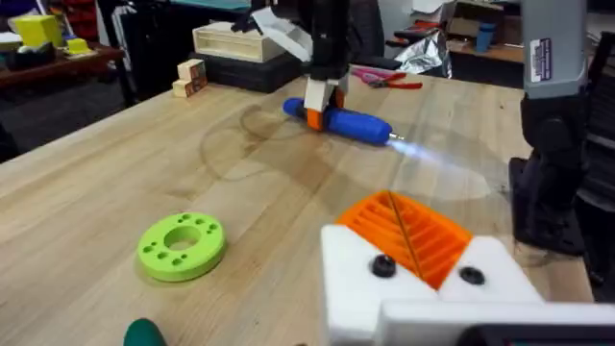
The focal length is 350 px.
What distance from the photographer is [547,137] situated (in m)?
0.39

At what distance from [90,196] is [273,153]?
26.2 centimetres

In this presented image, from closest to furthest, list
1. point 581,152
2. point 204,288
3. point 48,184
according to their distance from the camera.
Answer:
point 204,288
point 581,152
point 48,184

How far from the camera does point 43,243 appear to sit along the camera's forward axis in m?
0.39

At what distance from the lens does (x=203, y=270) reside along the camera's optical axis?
0.35m

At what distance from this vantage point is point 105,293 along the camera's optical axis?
0.34 meters

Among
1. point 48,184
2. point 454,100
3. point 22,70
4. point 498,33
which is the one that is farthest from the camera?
point 498,33

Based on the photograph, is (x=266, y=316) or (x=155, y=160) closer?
(x=266, y=316)

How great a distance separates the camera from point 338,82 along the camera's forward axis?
0.57m

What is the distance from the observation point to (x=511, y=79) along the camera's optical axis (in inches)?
68.73

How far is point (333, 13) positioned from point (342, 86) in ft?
0.44

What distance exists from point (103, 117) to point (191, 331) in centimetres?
256.7

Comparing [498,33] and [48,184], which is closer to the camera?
[48,184]

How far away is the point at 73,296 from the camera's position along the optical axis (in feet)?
1.09

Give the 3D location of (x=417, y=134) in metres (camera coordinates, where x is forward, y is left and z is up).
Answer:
(0.634, -0.204, 0.077)

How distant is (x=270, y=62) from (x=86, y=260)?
1.822 ft

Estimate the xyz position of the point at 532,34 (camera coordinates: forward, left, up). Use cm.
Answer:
(36.1, -23.6, 14.7)

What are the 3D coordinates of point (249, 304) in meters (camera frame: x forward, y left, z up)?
(0.328, 0.052, -0.120)

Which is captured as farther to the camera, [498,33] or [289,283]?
[498,33]

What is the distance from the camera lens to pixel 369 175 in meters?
0.52

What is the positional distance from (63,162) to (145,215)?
8.06 inches

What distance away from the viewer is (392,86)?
0.84m

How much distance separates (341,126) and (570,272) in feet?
1.22
